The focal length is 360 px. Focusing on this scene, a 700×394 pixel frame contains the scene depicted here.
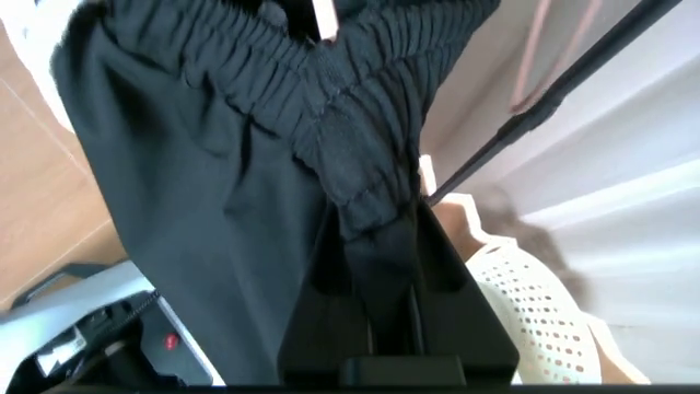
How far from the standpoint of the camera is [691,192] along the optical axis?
24.78 inches

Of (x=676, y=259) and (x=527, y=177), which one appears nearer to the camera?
(x=676, y=259)

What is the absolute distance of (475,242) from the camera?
49.42 inches

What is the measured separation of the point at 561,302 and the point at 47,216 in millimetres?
1517

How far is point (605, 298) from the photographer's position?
106.5 centimetres

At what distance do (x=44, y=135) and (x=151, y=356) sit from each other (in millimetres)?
849

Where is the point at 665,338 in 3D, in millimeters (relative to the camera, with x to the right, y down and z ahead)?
(916, 398, 998)

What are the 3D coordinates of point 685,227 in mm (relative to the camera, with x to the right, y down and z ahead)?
(665, 51, 681)

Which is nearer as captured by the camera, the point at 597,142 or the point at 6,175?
the point at 597,142

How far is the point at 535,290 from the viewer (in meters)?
1.01

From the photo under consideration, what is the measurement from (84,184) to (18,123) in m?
0.31

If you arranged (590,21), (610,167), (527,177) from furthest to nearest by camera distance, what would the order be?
1. (527,177)
2. (610,167)
3. (590,21)

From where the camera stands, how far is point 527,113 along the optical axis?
410 mm

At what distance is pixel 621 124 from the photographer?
2.110ft

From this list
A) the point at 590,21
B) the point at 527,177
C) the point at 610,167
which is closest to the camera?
the point at 590,21

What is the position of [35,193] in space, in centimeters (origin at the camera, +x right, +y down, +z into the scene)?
(-96.8, -2.5, 105.8)

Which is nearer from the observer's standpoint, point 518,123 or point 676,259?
point 518,123

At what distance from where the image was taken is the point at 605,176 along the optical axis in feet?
2.38

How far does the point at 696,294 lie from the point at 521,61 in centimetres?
67.8

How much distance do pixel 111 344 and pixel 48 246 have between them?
447 millimetres

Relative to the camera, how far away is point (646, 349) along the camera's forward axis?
3.616ft

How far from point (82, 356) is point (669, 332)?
4.982 feet

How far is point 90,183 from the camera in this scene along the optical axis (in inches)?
43.18
